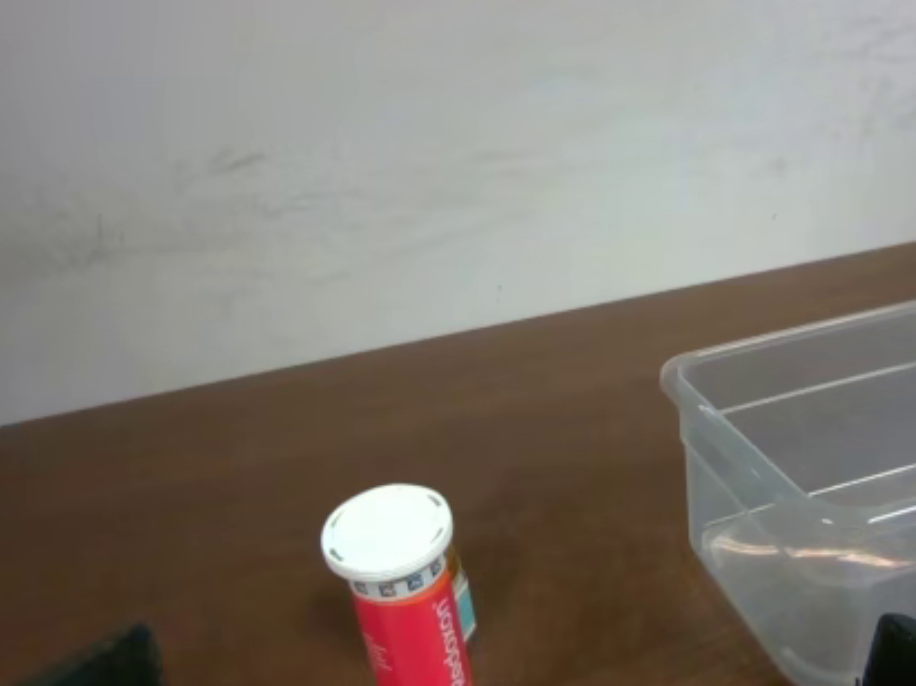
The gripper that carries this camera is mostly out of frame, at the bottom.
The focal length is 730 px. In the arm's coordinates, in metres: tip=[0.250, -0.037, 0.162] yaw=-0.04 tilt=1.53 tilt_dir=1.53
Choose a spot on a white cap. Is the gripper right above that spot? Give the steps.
White cap: pixel (388, 531)
Spot straight below the gripper: below the image
Gap right in the image ≈ -0.036 m
Gap up in the image ≈ 0.079 m
Image right, in the arm's axes = (cos(yaw), sin(yaw)) = (cos(-0.04), sin(-0.04)) = (0.999, -0.040)
Image up, in the arm's axes = (-sin(yaw), cos(yaw)) = (0.040, 0.999)
Move = gap right × image right + gap up × image up = -0.036 × (0.999, -0.040) + 0.079 × (0.040, 0.999) = (-0.033, 0.080) m
Target = tip + move = (0.250, -0.037) + (-0.033, 0.080) = (0.217, 0.043) m
Distance to move = √((-0.033)² + 0.080²) = 0.087 m
Lined up (within 0.02 m)? 0.087 ≥ 0.02, so no
